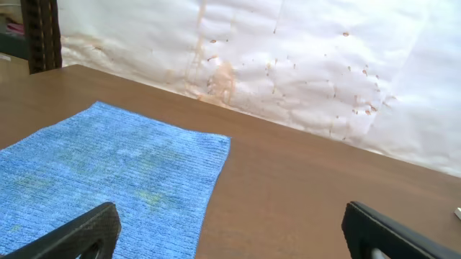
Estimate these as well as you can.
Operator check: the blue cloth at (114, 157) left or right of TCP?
left
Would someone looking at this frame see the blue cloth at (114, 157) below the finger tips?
no
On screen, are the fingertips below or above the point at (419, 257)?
above
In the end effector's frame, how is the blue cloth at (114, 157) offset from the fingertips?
left by 0.188m, then down by 0.124m, then forward by 0.222m
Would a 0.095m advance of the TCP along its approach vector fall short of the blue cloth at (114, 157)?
yes
